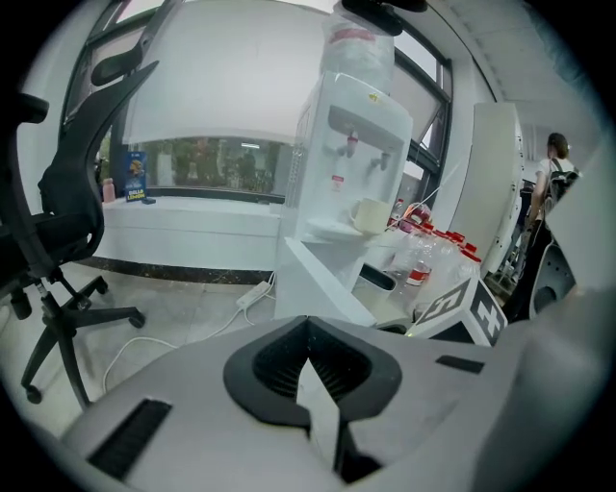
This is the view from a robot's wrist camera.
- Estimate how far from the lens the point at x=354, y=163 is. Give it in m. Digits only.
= 0.359
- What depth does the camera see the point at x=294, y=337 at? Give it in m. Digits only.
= 0.087
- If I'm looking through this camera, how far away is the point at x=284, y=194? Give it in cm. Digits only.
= 92.2
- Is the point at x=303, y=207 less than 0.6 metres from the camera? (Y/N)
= Y.
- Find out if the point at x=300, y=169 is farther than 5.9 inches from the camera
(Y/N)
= Y.
